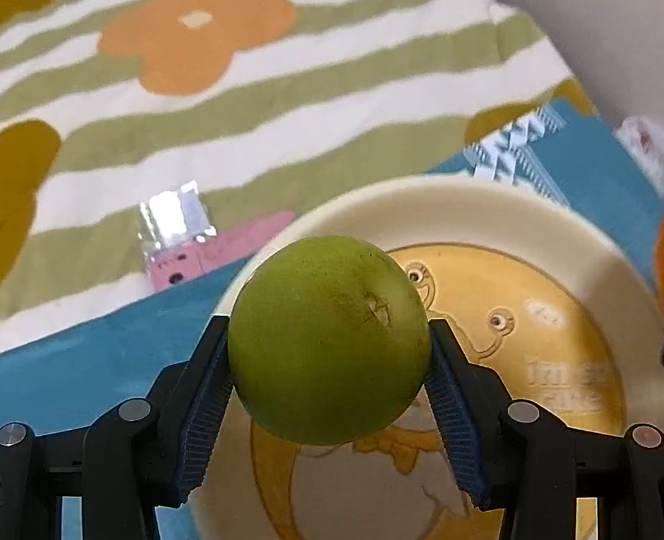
Tell me how far it is between point (509, 367) and point (29, 361). (Unit: cm)
Answer:
It's about 21.6 centimetres.
Estimate how far from the lens point (29, 361) is. (Unit: cm)
Answer:
Close to 16.8 centimetres.
point (509, 367) or point (24, 248) nearer to camera
Answer:
point (509, 367)
Distance, point (24, 248) to point (494, 445)? (Unit: cm)
Answer:
Best guess: 44.9 centimetres.
